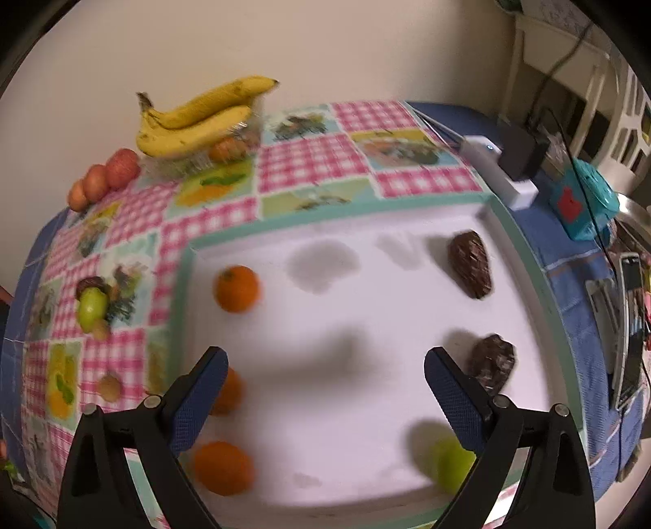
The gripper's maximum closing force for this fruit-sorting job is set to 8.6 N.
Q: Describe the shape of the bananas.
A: Long and curved
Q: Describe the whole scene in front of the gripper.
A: A table with a pink-and-white checked, fruit-patterned cover holds a large white tray with a green rim. Oranges, a green fruit and two dark, wrinkled, date-like items sit on the tray, while bananas and other fruit lie around it. Cables, a power strip and a phone are on the blue cloth to the right.
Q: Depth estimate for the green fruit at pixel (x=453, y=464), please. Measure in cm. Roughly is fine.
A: 10 cm
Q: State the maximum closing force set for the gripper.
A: The maximum closing force is set to 8.6 N.
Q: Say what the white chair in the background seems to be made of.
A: Plastic
